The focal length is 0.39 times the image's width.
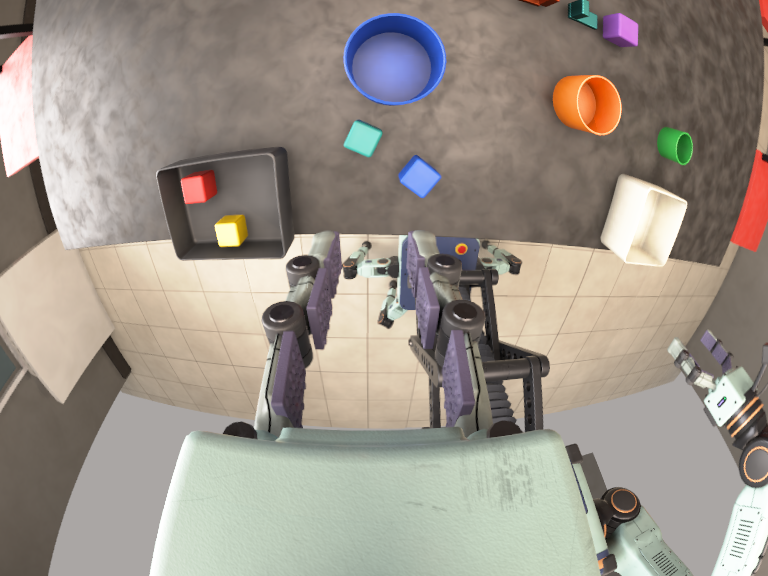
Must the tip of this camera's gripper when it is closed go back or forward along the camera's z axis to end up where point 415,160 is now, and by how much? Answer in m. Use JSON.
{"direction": "forward", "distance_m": 0.188}

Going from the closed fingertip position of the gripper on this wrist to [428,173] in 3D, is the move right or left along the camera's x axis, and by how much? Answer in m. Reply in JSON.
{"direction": "right", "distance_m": 0.058}

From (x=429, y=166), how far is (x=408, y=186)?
35 mm

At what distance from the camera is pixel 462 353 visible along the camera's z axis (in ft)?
0.275

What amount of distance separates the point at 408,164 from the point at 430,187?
41 mm

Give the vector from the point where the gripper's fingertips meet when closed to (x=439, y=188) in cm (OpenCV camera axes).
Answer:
(7.9, -12.5, 24.0)

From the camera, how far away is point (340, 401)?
215.1 centimetres

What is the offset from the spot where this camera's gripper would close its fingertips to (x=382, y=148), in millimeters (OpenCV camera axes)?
(3, -168, 209)

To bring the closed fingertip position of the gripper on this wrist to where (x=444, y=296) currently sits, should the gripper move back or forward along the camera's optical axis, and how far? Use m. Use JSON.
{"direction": "back", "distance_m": 0.033}

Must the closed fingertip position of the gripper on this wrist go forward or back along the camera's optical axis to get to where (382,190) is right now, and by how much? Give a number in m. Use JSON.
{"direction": "forward", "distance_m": 0.241}

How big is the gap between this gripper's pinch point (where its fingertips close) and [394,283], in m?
1.364

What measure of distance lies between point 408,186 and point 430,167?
0.116 feet

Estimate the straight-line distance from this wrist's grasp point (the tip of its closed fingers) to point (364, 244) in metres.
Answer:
1.248

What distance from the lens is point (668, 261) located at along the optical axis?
1.488 meters

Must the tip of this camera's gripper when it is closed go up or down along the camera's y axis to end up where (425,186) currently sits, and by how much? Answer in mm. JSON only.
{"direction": "up", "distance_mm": 113}

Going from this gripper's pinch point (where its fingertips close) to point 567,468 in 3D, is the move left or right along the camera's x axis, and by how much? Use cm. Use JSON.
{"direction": "right", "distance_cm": 3.9}

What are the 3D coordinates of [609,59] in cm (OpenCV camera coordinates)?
(33.0, -33.4, 25.0)

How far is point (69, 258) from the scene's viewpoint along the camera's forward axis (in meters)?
1.222

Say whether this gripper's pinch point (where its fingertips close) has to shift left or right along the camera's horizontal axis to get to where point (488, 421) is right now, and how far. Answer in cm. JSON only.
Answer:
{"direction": "right", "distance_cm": 3.3}

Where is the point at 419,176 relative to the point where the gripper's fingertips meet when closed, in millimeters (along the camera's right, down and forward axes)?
(47, -123, 195)
